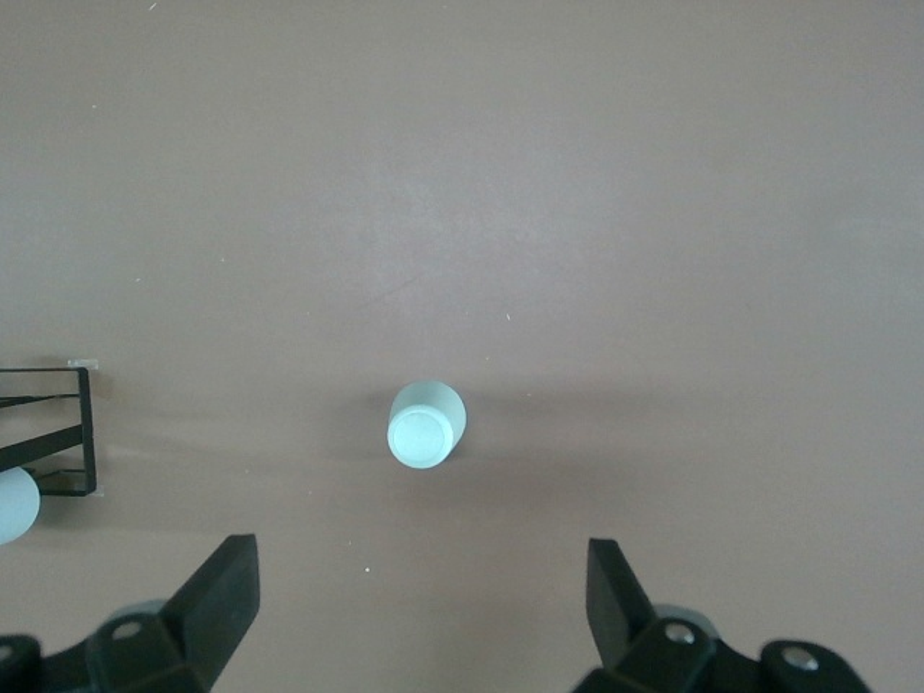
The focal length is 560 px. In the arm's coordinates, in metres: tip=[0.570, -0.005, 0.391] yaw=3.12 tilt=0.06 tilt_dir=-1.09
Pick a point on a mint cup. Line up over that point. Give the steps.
Mint cup: pixel (428, 423)
Spot straight below the gripper: (462, 383)
Error right in the image ≈ -0.027 m
Error up in the image ≈ -0.024 m
Image right, in the arm's axes = (cos(yaw), sin(yaw)) = (cos(3.12), sin(3.12)) = (-1.000, 0.022)
Image up, in the arm's axes = (-sin(yaw), cos(yaw)) = (-0.022, -1.000)
Move = error right * image right + error up * image up = -0.027 * (-1.000, 0.022) + (-0.024) * (-0.022, -1.000) = (0.028, 0.023) m
Goal = tip + move = (0.570, -0.005) + (0.028, 0.023) = (0.598, 0.018) m
Distance to move = sqrt(0.028^2 + 0.023^2) = 0.036 m
Lined up to begin with (within 0.02 m)? 0.036 >= 0.02, so no
